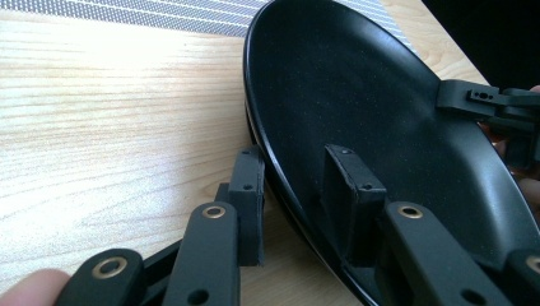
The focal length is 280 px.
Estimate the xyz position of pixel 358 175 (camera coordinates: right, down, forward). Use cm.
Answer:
(2.6, 0.6, 8.1)

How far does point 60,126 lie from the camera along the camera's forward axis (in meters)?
0.121

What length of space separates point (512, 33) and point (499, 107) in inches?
41.28

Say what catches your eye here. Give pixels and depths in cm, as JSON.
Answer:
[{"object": "plate", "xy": [355, 82], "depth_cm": 20.4}]

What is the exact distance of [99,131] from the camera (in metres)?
0.128

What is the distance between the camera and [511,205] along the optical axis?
0.191 metres

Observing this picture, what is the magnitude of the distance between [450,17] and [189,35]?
1237mm

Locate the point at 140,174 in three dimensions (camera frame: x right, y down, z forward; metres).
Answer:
(-0.060, 0.010, 0.128)

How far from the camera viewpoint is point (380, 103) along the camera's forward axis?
0.680 ft

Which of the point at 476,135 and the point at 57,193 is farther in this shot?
the point at 476,135

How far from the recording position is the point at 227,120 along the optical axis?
0.167m

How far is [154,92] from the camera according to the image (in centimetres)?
15.2

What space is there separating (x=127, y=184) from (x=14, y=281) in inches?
1.88

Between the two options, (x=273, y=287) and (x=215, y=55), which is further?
(x=215, y=55)

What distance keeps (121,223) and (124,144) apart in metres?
0.038

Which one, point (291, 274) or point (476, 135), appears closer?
point (291, 274)

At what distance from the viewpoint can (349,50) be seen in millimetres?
208

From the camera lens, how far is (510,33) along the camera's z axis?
0.944 m
